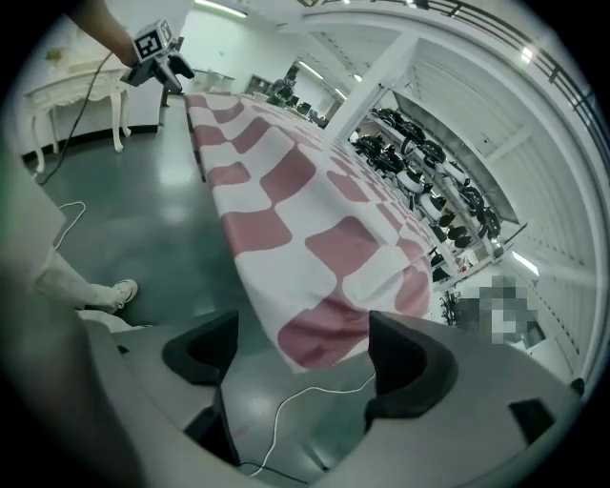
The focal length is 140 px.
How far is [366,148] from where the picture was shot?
137.7cm

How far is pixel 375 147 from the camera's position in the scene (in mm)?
1384

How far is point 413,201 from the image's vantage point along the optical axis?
1.176 metres

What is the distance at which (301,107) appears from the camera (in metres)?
4.697

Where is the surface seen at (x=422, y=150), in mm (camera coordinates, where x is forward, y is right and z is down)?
(981, 1099, -842)

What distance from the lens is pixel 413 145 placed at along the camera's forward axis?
1.016 m

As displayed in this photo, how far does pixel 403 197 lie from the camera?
1205 millimetres

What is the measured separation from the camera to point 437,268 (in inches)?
61.75

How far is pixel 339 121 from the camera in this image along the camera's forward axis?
134.2cm

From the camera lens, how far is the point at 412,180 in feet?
3.804
